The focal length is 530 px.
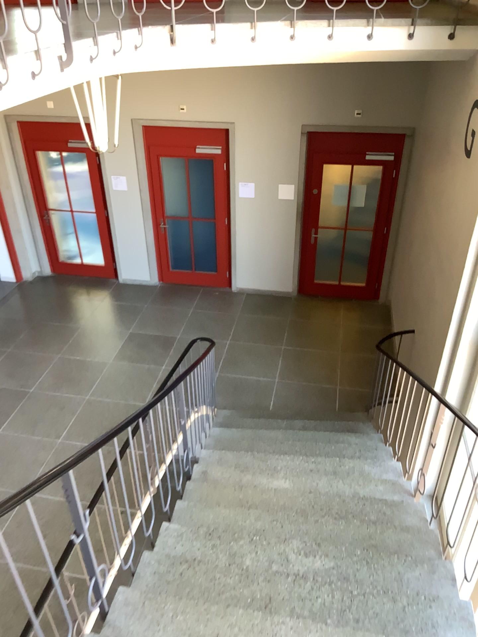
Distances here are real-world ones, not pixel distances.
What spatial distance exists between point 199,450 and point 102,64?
2.83 m

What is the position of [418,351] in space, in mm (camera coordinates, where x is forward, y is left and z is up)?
(4855, -1648, -359)

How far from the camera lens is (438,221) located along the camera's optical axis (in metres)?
4.72

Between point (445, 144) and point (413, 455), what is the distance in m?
2.68

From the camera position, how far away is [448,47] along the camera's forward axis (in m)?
3.91

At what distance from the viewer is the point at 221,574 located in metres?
2.64

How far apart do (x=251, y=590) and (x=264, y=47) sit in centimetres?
352

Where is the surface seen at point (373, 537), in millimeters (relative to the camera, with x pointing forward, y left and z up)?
(3098, -790, -1318)

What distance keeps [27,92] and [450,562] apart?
3257 mm

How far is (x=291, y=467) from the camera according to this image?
4.11m

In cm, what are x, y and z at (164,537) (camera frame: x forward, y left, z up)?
(303, 42, -129)

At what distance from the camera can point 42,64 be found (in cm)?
264

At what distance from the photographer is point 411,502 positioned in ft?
11.8

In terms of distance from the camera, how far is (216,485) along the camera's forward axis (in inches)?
147

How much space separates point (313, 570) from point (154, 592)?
2.70 feet

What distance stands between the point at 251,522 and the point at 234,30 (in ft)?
11.0

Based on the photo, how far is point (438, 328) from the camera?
4.32 meters

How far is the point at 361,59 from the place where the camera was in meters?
4.00
